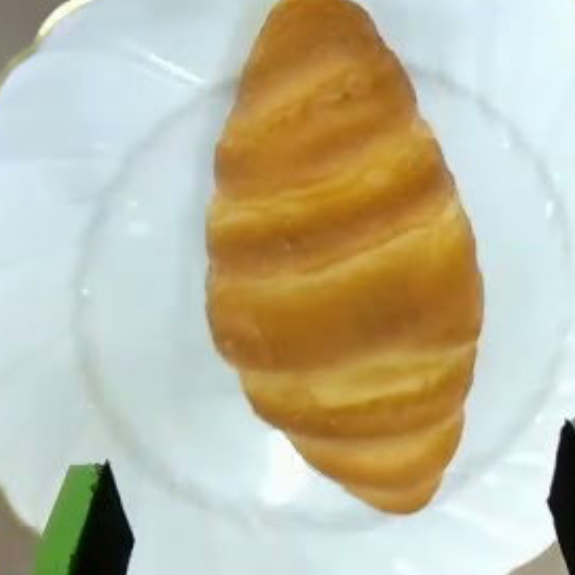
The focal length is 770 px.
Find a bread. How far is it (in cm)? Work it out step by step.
Location: (345, 290)
Endpoints: (208, 250), (474, 250)
Apparent size = 474 − 208 = 266 px
Real size ≈ 6.4 cm
Distance = focal length × real size / apparent size = 770 × 6.4 / 266 = 18.5 cm
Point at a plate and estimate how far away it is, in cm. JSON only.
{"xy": [77, 354], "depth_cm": 20.8}
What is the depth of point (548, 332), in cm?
22.0
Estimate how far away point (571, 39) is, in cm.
19.1
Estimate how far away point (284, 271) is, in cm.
17.3
